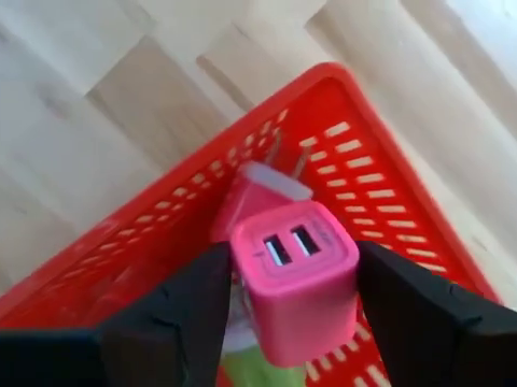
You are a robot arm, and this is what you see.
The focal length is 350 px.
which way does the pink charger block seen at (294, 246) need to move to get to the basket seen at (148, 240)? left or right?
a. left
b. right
a
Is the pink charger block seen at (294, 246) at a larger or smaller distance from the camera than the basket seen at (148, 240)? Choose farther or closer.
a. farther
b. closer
b
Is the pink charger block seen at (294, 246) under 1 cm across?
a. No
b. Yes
a
